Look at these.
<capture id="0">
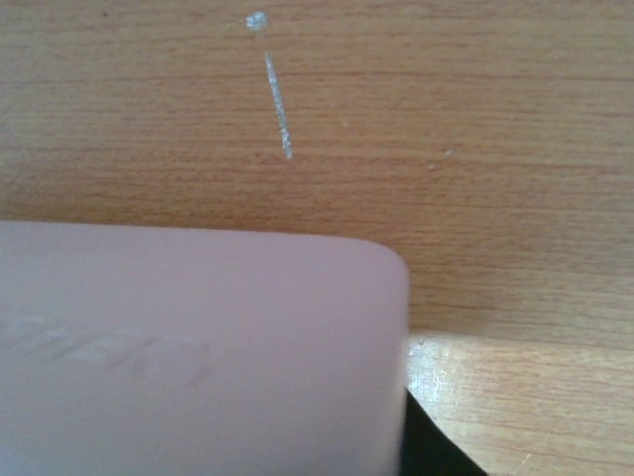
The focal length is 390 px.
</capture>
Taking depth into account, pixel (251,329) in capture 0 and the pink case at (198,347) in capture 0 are 0.009 metres apart.
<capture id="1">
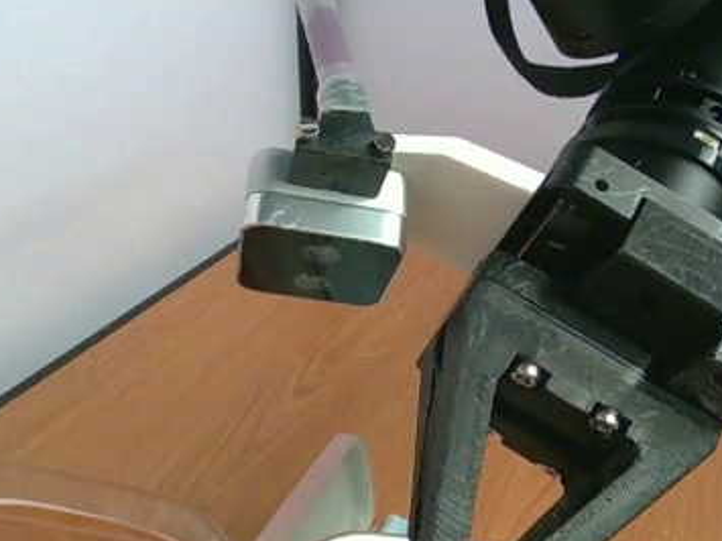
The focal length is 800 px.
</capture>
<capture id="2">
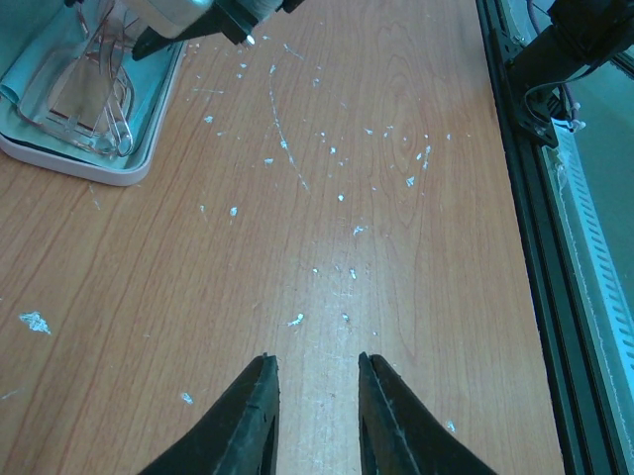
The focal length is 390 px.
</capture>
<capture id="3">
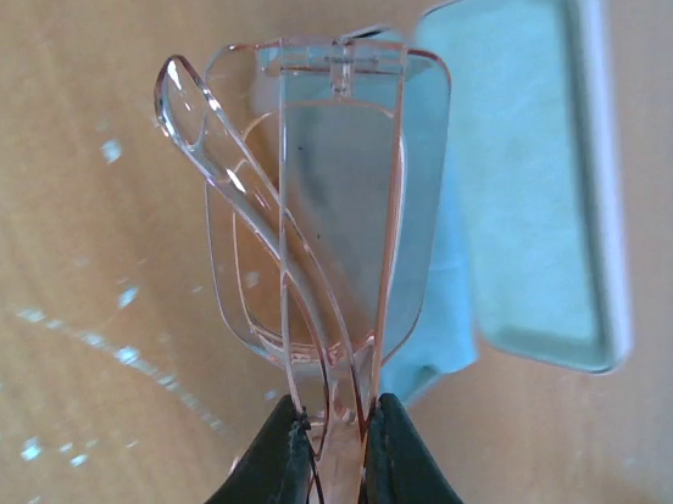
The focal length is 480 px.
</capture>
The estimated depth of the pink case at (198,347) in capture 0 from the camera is 0.066 metres.
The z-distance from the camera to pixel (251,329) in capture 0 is 0.070 metres.
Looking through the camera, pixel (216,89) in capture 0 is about 0.094 metres away.
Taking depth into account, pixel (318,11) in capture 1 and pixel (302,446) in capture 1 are 0.407 metres apart.
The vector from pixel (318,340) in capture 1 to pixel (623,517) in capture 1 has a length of 0.522 metres.
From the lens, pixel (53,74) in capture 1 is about 0.647 metres away.
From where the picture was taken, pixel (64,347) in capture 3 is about 0.152 metres away.
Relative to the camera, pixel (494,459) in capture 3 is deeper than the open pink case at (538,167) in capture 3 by 0.118 metres.
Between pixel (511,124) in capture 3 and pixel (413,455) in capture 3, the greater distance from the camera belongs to pixel (511,124) in capture 3.
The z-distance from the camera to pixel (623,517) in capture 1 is 0.173 metres.
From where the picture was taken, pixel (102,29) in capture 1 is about 0.680 metres away.
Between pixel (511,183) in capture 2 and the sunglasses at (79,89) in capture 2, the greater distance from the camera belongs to pixel (511,183) in capture 2.
